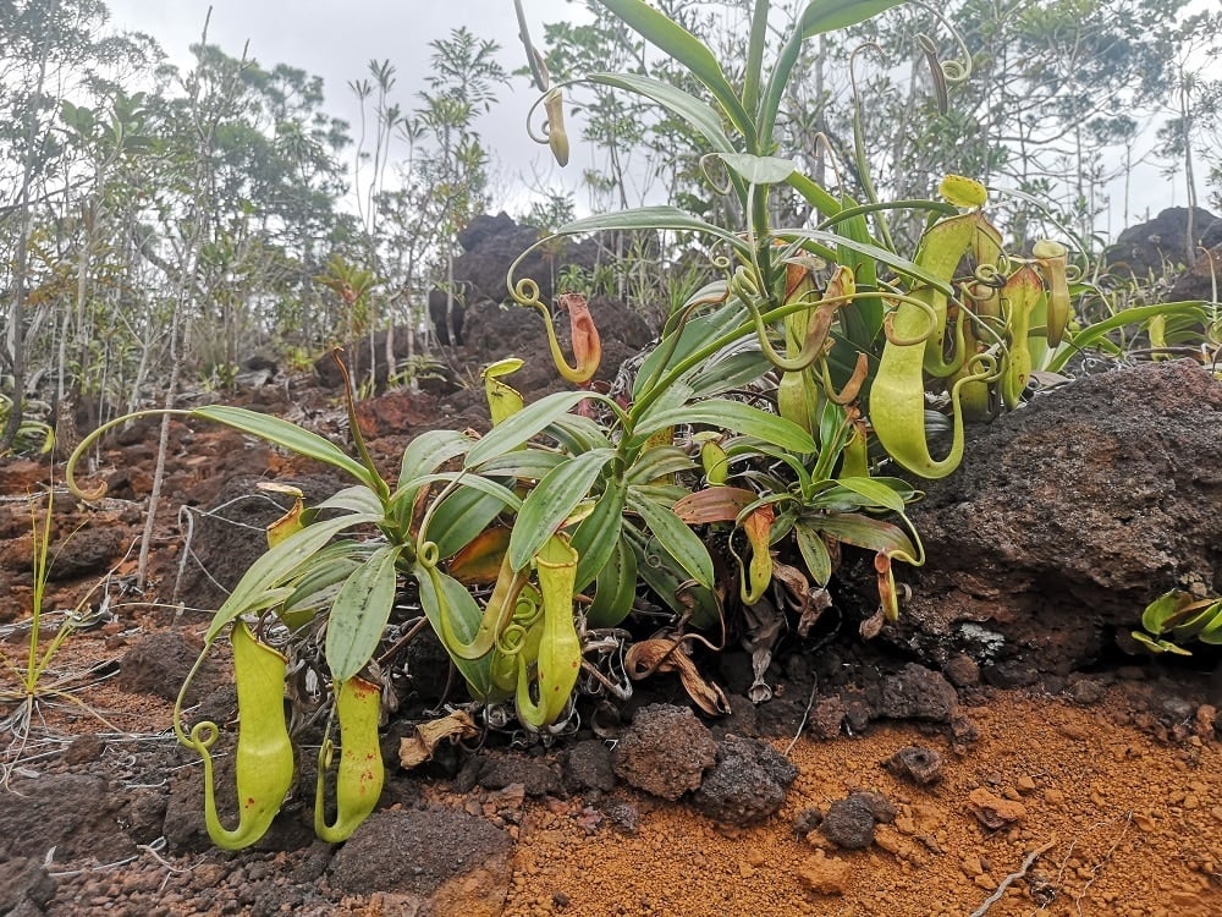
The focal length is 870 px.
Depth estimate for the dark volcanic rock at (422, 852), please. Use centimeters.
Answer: 50.5
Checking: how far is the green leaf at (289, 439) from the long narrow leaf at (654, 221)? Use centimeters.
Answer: 31.7
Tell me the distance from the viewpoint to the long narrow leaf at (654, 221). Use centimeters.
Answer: 67.7
